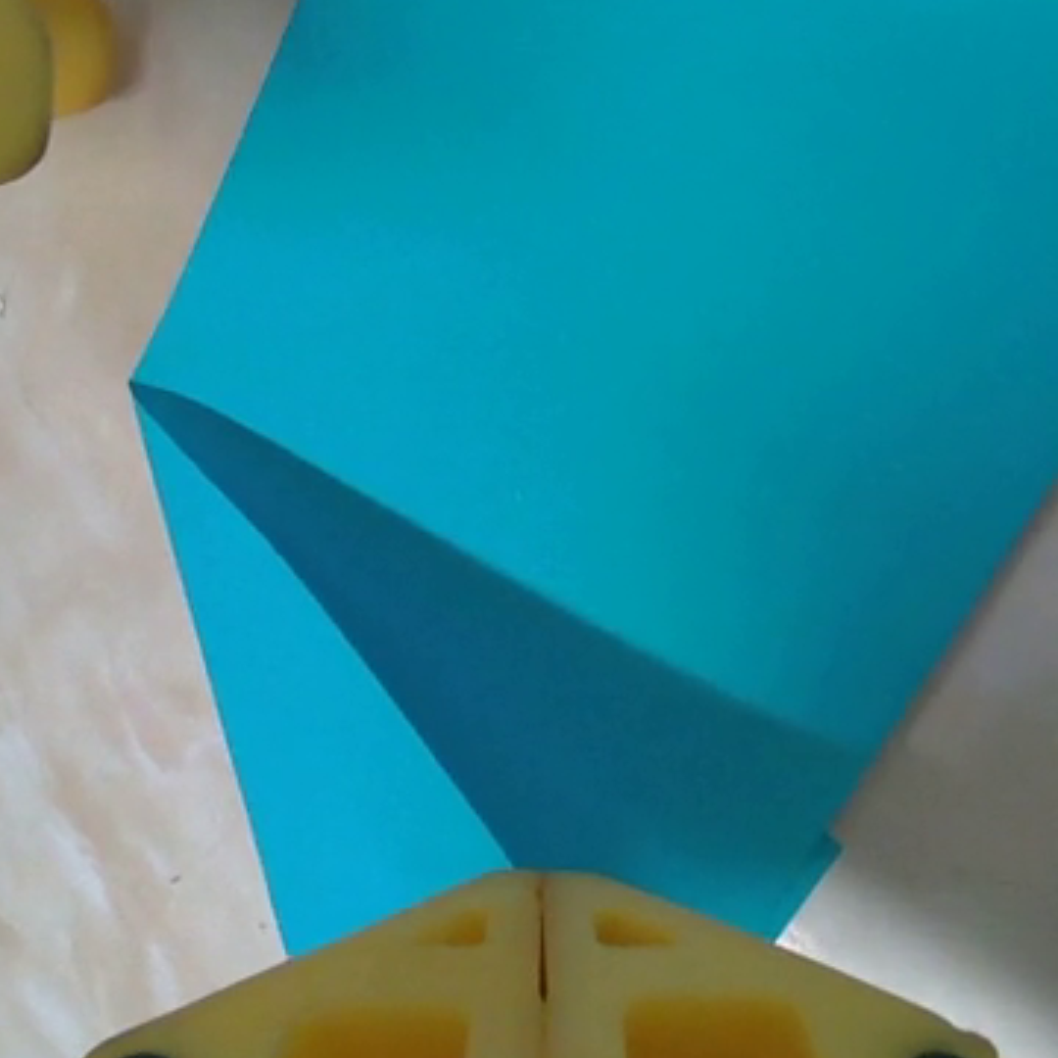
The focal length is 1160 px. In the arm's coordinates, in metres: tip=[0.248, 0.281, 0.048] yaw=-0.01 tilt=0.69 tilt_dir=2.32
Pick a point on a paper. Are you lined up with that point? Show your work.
Paper: pixel (742, 160)
Going straight down, the gripper lands at: (688, 840)
Error right in the picture ≈ 0.006 m
Error up in the picture ≈ 0.070 m
Picture right, in the arm's axes = (cos(yaw), sin(yaw)) = (cos(-0.01), sin(-0.01)) = (1.000, -0.010)
Picture up, in the arm's axes = (-sin(yaw), cos(yaw)) = (0.010, 1.000)
Move = error right · picture right + error up · picture up = 0.006 · (1.000, -0.010) + 0.070 · (0.010, 1.000) = (0.007, 0.070) m
New position = tip + move = (0.248, 0.281) + (0.007, 0.070) = (0.255, 0.351) m
Length of the move = √(0.007² + 0.070²) = 0.070 m
Lined up (within 0.02 m)? 0.070 ≥ 0.02, so no
